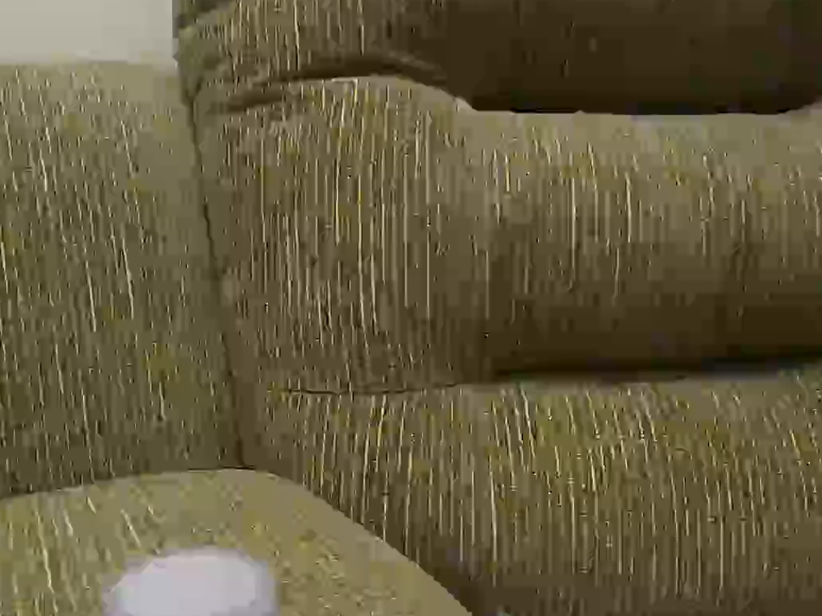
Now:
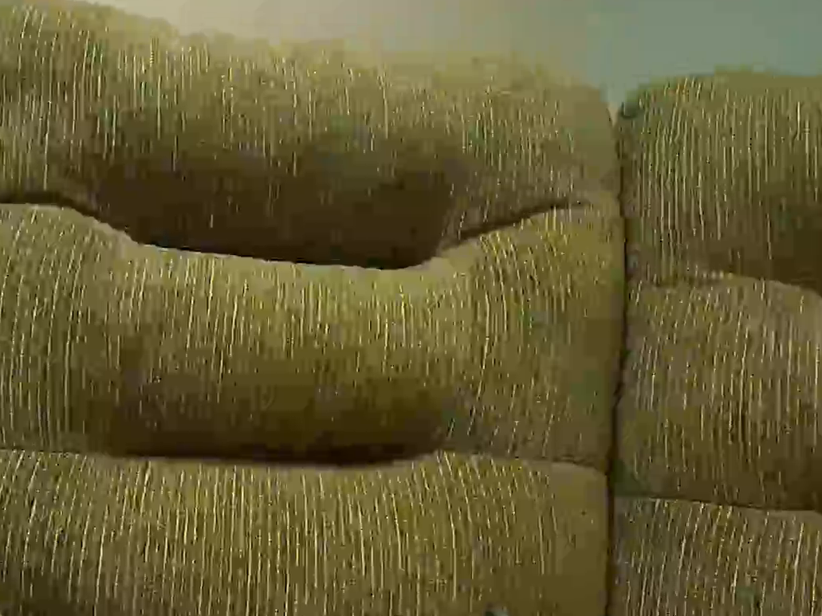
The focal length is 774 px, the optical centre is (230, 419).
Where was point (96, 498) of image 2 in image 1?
[480, 444]
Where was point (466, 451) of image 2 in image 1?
out of view
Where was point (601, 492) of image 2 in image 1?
out of view
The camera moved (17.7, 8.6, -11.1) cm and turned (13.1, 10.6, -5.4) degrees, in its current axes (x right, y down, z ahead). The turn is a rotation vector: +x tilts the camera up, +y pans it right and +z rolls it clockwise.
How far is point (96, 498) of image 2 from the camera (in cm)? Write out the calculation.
Match in image 1: (480, 444)
Lens distortion: small
Corrected for the turn = (480, 444) rotated by (-13.1, -10.6, 5.4) degrees = (323, 638)
Parallax in x = 323 − 96 = 227 px
Pixels from centre = 323 − 230 = 93 px
Depth = (focal length × move right − pixels from centre × move ahead) / parallax = (774 × 17.7 − 93 × (-11.1)) / 227 = (13699.8 − (-1032.3)) / 227 = 14732.1 / 227 = 64.9 cm
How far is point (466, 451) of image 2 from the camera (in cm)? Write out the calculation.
Match in image 1: out of view, so can't triangulate
Depth by eye ≈ 67.9 cm
